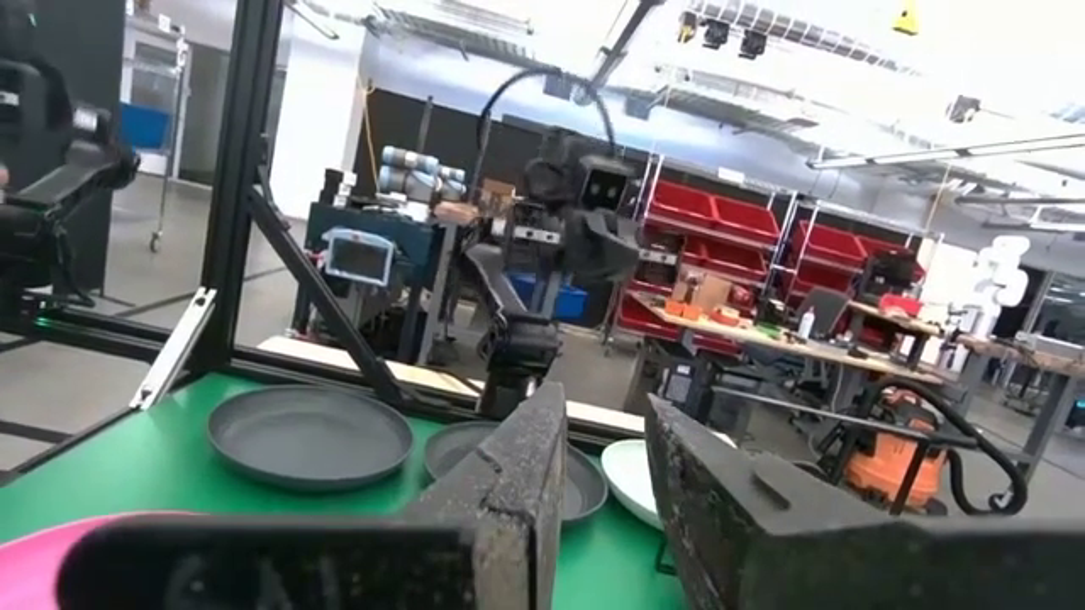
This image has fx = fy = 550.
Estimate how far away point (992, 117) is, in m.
3.747
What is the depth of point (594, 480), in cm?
56.3
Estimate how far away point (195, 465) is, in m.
0.452
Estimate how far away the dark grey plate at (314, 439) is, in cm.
48.7
